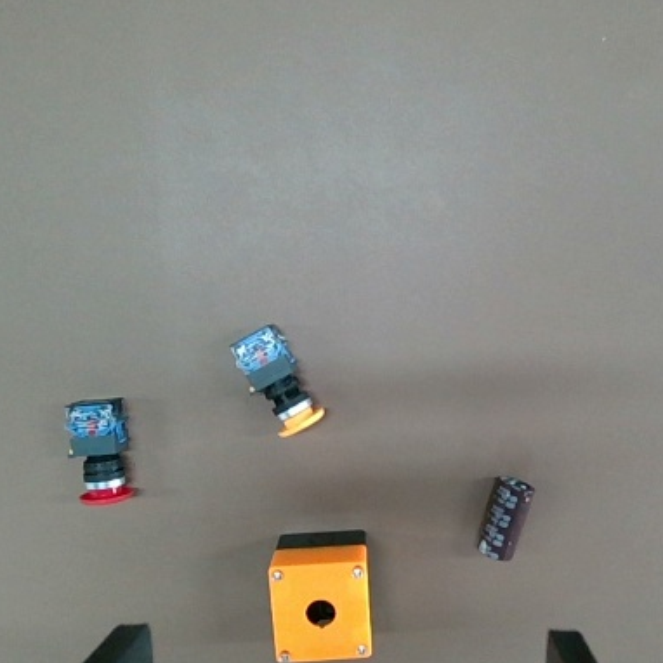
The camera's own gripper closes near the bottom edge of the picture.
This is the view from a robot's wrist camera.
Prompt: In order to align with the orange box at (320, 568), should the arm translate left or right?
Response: left

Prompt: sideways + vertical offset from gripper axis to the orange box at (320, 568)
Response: left: 44 millimeters; down: 99 millimeters

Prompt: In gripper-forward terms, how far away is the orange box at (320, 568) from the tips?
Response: ~317 millimeters

